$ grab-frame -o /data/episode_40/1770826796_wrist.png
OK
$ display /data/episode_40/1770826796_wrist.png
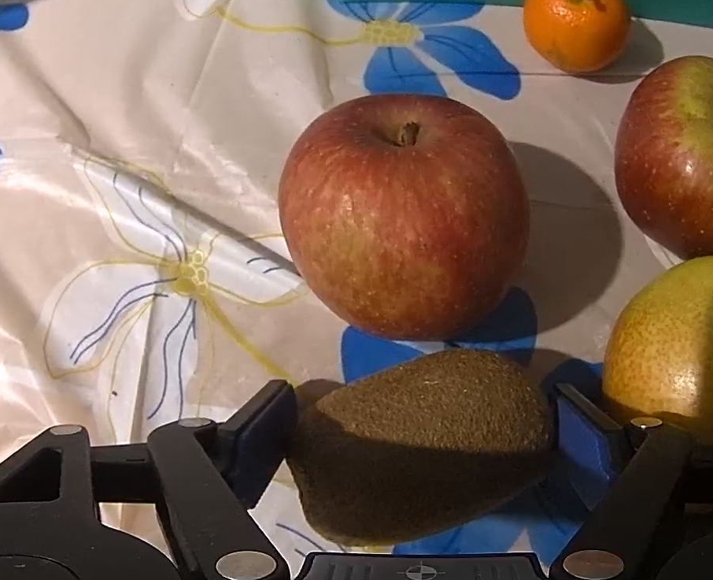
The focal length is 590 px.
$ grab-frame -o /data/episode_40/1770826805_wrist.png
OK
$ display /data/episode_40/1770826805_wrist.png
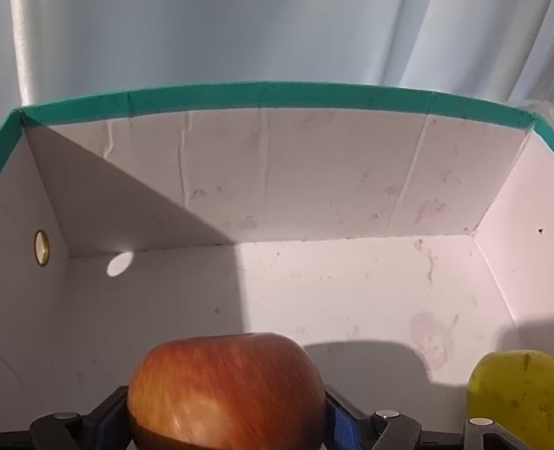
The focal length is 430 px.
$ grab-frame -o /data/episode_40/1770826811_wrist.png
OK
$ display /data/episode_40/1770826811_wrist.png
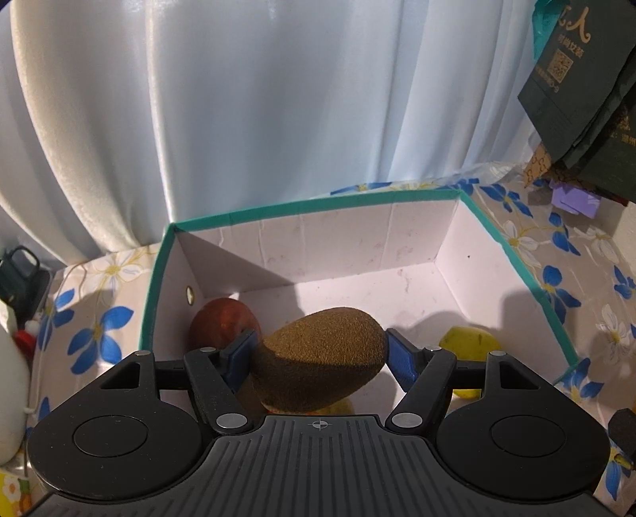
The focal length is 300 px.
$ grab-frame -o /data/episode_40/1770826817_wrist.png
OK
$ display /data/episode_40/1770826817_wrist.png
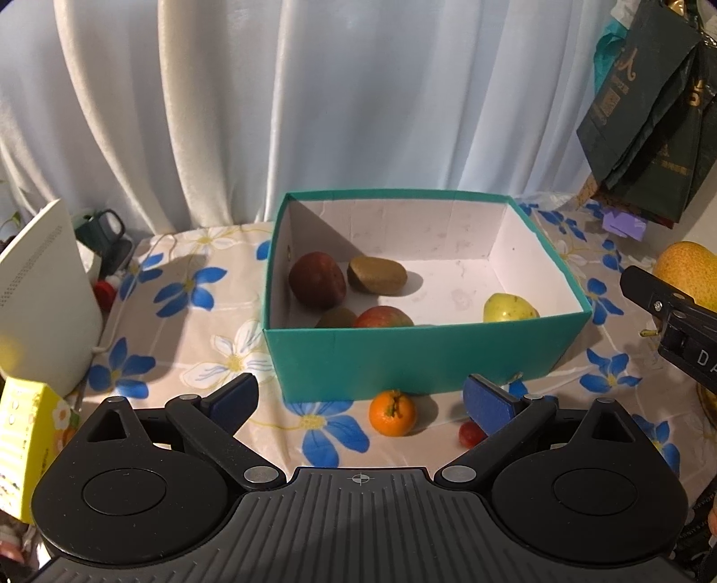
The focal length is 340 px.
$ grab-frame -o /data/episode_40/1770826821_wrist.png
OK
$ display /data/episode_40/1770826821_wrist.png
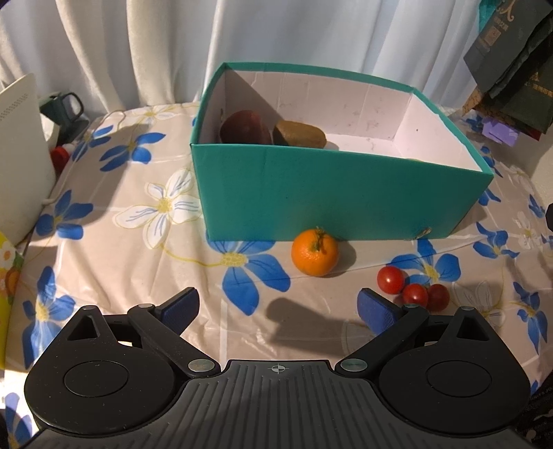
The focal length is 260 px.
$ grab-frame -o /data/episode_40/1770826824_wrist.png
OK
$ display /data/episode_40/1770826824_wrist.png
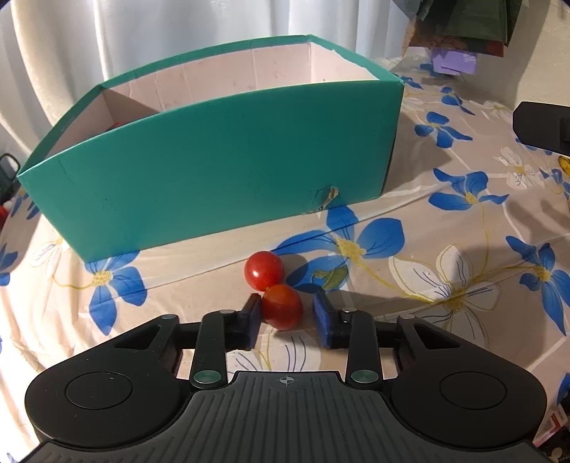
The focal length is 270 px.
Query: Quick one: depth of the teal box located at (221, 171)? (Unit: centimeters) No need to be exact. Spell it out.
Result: Sixteen centimetres.
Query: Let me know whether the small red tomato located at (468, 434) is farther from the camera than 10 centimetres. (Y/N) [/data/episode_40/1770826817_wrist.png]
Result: Y.
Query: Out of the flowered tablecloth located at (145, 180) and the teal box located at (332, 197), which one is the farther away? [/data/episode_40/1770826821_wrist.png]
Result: The flowered tablecloth.
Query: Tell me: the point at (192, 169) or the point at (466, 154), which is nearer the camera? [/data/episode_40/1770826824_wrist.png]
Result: The point at (192, 169).
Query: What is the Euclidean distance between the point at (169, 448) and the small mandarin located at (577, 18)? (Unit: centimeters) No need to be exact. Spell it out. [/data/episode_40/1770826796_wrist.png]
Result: Eighteen centimetres.
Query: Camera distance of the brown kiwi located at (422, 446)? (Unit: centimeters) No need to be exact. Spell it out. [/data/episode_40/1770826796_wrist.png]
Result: Twelve centimetres.
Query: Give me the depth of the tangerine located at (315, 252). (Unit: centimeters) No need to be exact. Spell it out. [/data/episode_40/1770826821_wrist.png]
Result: Twenty centimetres.
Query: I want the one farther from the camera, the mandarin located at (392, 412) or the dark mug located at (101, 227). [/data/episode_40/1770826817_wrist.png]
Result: The dark mug.
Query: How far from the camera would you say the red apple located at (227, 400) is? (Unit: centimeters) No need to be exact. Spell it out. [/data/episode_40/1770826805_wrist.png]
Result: Ten centimetres.
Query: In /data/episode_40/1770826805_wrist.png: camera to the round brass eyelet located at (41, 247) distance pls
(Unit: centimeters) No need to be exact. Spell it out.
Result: Twenty centimetres.
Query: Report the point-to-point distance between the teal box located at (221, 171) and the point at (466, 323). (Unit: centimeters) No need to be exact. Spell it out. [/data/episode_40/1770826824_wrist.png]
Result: Twenty centimetres.
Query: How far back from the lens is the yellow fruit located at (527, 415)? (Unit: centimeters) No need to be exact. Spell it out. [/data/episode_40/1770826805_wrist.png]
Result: Fifteen centimetres.
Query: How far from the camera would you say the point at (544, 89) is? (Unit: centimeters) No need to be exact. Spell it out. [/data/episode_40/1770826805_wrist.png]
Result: Forty-five centimetres.
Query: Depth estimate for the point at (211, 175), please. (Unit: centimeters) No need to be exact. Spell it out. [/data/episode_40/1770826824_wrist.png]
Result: Sixteen centimetres.
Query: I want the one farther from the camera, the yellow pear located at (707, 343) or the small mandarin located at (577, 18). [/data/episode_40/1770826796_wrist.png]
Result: The small mandarin.
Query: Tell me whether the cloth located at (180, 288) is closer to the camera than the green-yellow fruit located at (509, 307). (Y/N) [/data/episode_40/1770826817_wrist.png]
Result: N.
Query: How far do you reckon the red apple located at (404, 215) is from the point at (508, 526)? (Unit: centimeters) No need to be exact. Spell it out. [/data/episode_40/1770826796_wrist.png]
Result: Nine centimetres.
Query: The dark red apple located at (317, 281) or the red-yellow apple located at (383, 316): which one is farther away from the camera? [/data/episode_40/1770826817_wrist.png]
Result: The dark red apple.
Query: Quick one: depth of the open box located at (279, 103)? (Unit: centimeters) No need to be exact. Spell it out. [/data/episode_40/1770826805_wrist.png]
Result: Twenty centimetres.
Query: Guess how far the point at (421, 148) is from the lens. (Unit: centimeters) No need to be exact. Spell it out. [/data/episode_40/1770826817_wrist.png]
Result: Fifty centimetres.
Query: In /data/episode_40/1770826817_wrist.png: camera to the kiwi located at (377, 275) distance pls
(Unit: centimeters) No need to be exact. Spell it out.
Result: Thirty-eight centimetres.
